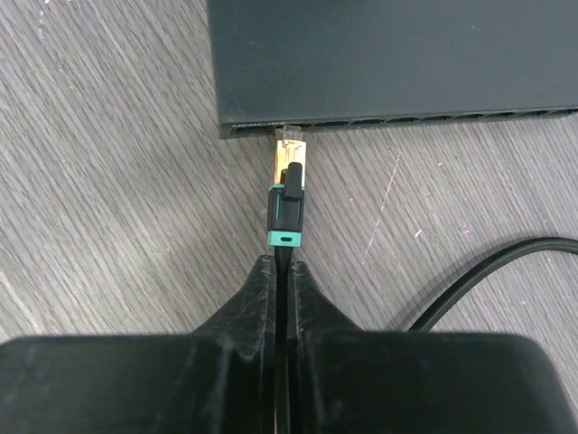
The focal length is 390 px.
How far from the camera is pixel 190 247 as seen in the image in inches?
5.84

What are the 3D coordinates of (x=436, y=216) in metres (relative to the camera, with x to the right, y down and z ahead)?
(0.064, 0.000, 0.168)

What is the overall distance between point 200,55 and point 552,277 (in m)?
0.182

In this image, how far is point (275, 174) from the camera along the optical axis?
0.134 meters

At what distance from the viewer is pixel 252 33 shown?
129 mm

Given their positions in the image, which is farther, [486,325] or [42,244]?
[486,325]

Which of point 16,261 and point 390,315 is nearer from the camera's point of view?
point 16,261

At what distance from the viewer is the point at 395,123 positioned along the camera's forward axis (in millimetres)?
158

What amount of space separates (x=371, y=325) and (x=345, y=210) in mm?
49

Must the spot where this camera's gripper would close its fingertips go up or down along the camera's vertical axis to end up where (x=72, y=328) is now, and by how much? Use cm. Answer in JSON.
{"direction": "down", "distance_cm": 2.0}

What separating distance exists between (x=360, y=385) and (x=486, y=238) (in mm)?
162

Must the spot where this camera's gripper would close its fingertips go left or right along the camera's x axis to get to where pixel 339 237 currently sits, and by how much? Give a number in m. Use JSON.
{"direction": "right", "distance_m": 0.022}

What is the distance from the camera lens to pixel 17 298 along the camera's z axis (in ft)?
0.449

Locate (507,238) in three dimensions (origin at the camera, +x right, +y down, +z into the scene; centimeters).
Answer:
(9.8, 1.0, 17.4)

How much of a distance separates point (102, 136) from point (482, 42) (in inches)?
5.72

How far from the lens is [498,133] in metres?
0.174

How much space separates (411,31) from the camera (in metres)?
0.140

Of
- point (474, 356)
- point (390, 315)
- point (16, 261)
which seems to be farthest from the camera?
point (390, 315)

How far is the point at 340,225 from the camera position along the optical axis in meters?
0.160

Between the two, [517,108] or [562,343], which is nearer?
[517,108]

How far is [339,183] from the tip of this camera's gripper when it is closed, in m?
0.042

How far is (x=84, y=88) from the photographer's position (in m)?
0.143

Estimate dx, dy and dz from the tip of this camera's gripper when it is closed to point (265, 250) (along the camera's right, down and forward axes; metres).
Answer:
(-0.007, -0.007, 0.005)

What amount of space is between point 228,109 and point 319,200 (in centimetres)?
5.2

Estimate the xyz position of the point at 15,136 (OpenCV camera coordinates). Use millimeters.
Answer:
(-97, -28, 138)

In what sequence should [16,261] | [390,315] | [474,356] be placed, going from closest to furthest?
[474,356]
[16,261]
[390,315]
